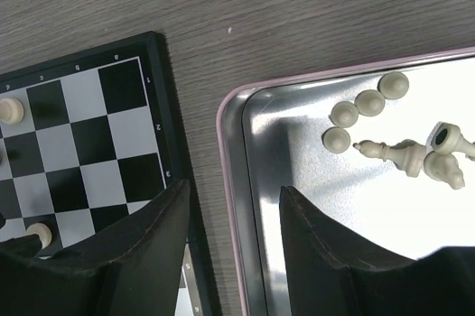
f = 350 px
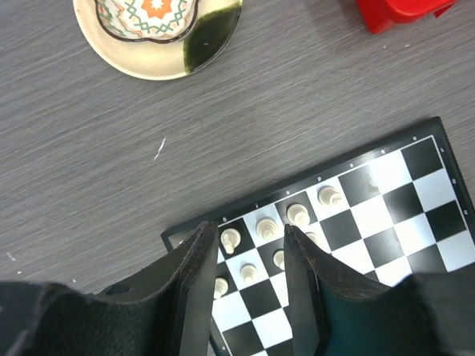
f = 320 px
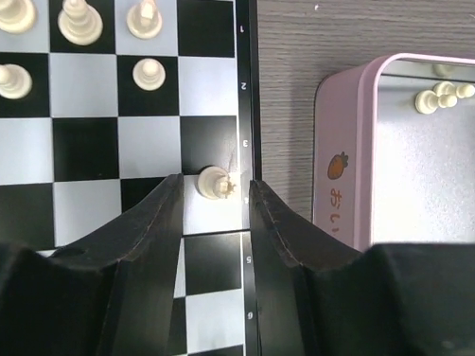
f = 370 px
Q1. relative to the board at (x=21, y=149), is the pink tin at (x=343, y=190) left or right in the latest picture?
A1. right

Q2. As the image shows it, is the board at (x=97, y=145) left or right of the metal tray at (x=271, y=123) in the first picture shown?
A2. left

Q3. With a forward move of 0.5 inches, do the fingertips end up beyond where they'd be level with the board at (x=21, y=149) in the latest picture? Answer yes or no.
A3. no

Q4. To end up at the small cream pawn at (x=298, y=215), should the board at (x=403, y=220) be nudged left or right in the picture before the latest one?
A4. left

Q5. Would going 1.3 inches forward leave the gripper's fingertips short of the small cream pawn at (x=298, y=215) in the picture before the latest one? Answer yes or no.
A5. yes

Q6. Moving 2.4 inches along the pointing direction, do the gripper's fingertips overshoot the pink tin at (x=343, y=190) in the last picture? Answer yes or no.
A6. yes

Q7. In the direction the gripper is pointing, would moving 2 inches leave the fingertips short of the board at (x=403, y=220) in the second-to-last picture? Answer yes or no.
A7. yes

